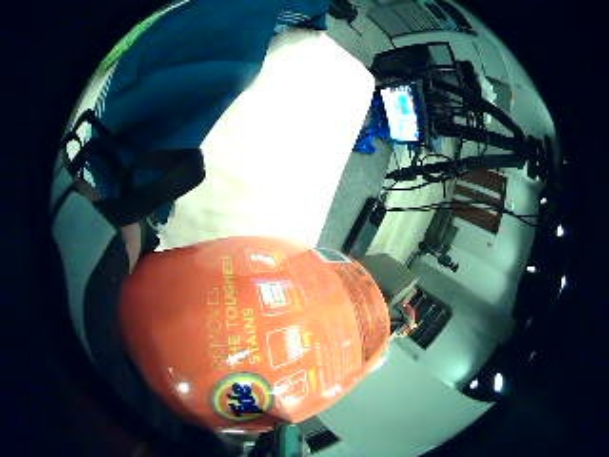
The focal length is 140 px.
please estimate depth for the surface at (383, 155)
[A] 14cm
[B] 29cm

B

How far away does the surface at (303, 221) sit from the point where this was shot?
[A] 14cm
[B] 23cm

B

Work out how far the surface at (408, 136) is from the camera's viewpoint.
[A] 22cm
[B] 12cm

A

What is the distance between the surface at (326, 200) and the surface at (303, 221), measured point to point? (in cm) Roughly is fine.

5cm

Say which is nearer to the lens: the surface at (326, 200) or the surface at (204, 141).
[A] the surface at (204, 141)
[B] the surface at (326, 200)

A

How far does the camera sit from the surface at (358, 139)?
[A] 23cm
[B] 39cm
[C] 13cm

A

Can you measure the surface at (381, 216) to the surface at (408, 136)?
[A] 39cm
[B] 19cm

B

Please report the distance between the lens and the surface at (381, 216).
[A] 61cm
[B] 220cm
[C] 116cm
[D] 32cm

D

